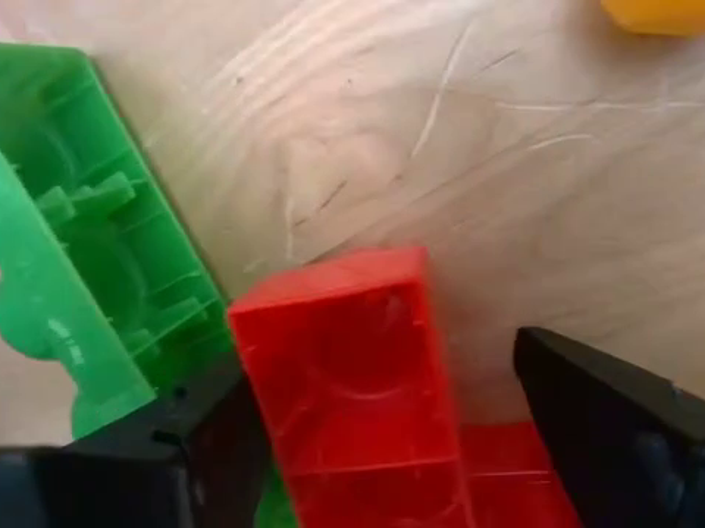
Suppose a toss meant for the yellow block near (x=655, y=21) hit the green block near (x=25, y=176) instead. Did it go wide to the left or right of the target, as seen by the camera? left
If the yellow block near (x=655, y=21) and the green block near (x=25, y=176) swapped places, would the yellow block near (x=655, y=21) end up farther left in the picture? yes
Plotting raw top-origin pixel (x, y) centers on a standard y-up chart, which point sits nearer the chart's bottom, the yellow block near (x=655, y=21) or the green block near (x=25, y=176)? the yellow block
